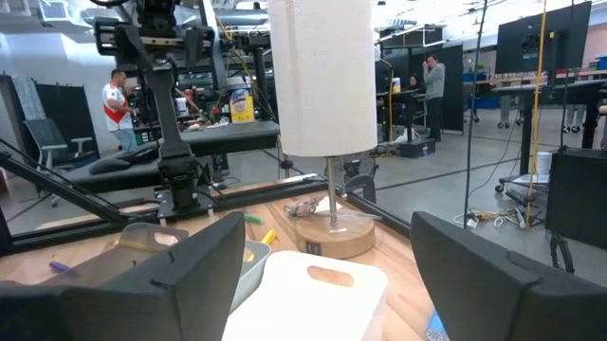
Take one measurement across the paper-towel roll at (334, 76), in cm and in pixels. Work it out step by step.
Real size ≈ 13.8 cm
Endpoints: (275, 79), (373, 75)
Apparent size = √((373 - 275)² + (79 - 75)²) = 98 px
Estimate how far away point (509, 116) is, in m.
5.58
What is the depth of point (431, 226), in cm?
9.2
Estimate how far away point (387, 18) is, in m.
4.93
